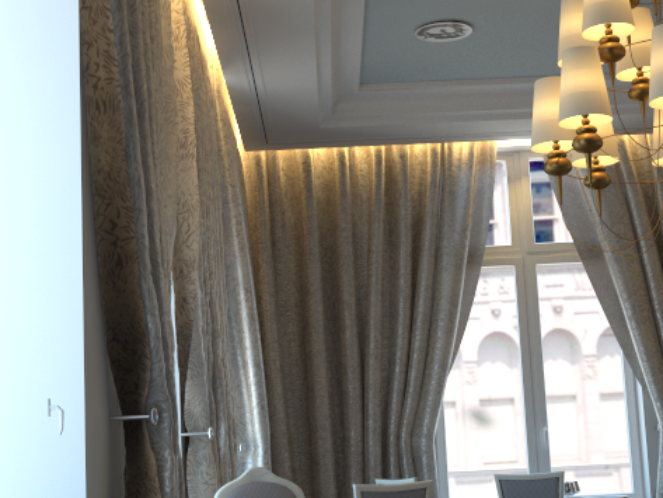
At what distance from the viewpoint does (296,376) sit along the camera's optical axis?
11.1 meters

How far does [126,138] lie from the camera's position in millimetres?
4847

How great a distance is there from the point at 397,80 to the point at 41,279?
19.9ft

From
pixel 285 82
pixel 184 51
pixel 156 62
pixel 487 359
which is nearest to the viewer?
pixel 156 62

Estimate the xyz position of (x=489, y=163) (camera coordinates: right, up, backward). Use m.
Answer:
(1.44, 0.78, -11.31)

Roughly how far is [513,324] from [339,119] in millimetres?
8052

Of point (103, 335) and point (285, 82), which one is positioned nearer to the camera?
point (103, 335)

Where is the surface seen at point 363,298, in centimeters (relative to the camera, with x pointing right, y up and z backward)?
(29, -44, -1121)

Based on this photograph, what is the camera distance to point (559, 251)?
11.5 metres

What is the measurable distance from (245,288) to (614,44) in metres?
4.20

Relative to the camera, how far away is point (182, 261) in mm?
7125

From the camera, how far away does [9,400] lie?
4508 mm

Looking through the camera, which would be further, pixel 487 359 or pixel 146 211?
pixel 487 359

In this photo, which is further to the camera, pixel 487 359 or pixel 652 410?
pixel 487 359

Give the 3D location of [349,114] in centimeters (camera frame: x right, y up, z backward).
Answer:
(15, 113, -1048)

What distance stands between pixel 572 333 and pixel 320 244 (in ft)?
24.8

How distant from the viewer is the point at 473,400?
696 inches

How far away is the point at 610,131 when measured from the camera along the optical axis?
22.0ft

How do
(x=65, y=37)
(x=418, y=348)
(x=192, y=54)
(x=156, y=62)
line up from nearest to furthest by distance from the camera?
(x=65, y=37)
(x=156, y=62)
(x=192, y=54)
(x=418, y=348)

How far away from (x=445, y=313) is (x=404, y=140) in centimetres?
158

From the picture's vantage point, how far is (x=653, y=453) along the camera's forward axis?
10970 millimetres

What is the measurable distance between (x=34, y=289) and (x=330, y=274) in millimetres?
6738

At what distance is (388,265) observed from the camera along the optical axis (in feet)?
36.7
